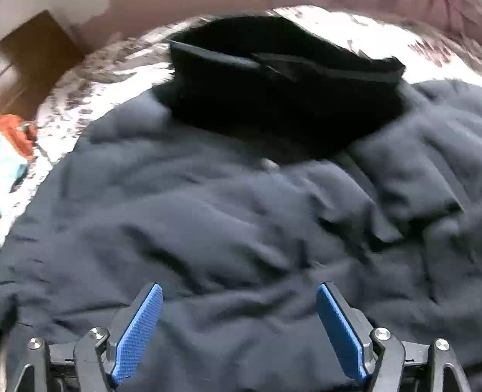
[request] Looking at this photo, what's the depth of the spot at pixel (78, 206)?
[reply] 6.9 in
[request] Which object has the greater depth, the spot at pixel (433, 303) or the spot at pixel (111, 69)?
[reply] the spot at pixel (111, 69)
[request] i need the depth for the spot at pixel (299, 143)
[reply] 7.7 in
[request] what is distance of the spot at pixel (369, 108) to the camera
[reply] 6.8 in
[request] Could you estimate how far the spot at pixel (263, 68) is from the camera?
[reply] 6.6 in
